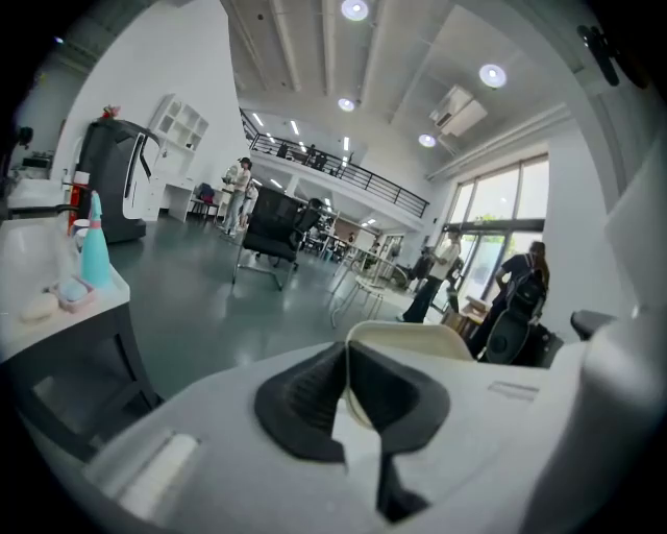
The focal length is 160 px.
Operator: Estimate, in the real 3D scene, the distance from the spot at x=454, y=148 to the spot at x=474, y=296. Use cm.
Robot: 451
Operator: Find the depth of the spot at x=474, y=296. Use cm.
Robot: 275
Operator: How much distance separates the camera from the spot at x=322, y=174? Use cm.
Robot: 501
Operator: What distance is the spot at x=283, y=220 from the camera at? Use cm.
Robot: 163
